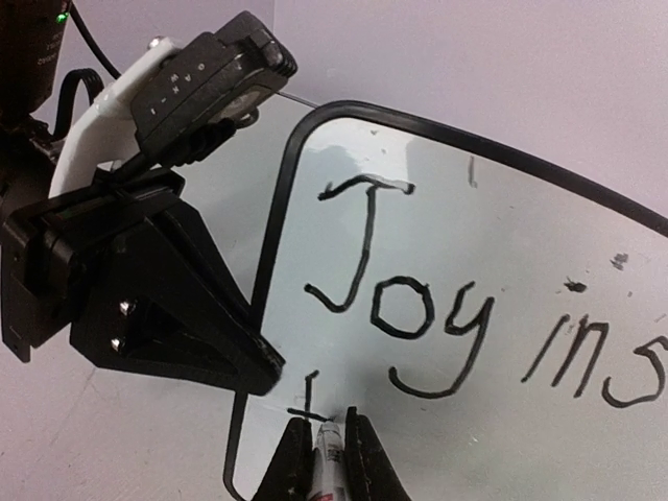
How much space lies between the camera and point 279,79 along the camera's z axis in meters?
0.105

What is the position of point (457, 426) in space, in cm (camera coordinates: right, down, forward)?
(4.9, 6.5, 11.6)

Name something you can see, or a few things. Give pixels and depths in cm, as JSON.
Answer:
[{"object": "white marker", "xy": [328, 459], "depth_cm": 7.1}]

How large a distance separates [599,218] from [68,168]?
0.567 ft

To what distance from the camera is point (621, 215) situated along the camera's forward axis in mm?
85

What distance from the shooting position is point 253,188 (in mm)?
426

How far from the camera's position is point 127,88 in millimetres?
90

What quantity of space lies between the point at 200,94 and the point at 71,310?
0.294 feet

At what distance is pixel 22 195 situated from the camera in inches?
4.25

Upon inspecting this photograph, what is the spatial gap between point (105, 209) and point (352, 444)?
110 mm

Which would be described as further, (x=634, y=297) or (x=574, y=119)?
(x=574, y=119)

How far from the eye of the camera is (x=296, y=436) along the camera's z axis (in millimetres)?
80

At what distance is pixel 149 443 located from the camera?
20.5cm

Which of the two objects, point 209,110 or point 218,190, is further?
point 218,190

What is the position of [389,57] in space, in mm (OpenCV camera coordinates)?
(105, -316, 526)

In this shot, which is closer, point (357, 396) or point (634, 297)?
point (634, 297)

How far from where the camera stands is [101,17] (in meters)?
0.379

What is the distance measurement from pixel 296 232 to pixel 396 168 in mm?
38
